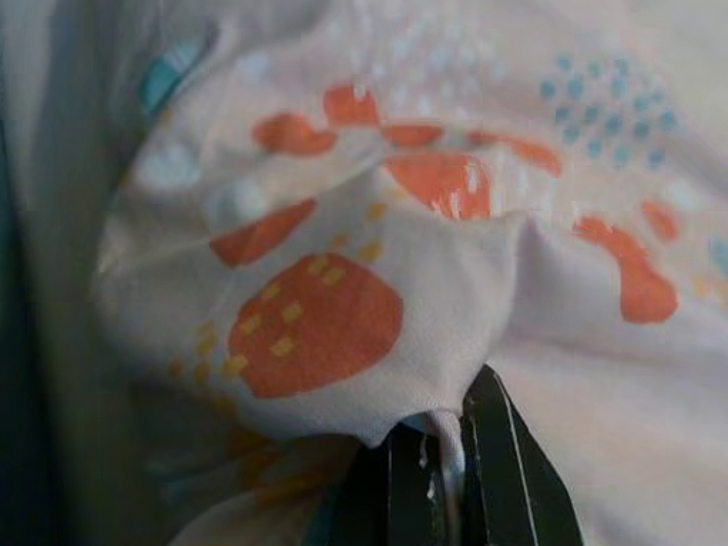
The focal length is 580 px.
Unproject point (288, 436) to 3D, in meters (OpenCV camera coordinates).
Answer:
(-0.011, 0.023, 0.083)

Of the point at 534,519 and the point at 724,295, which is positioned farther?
the point at 724,295

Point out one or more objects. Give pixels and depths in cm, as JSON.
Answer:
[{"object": "pillow", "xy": [365, 223], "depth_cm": 9.5}]

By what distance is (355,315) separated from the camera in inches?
3.24

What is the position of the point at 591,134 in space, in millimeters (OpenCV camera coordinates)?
(72, -44, 178)

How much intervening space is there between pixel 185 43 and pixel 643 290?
0.499 ft

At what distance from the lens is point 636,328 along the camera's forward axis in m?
0.115

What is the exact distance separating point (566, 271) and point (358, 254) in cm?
4.4

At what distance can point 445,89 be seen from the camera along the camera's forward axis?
178 millimetres

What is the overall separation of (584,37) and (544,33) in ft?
0.047

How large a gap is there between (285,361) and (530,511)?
3.8 cm

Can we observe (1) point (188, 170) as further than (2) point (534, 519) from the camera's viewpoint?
Yes

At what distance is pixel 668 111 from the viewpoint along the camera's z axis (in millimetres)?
184

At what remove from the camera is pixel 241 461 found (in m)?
0.102

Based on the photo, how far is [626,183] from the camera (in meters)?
0.173

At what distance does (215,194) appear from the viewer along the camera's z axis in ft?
0.469

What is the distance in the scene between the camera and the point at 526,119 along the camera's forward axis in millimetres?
177

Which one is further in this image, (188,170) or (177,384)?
(188,170)
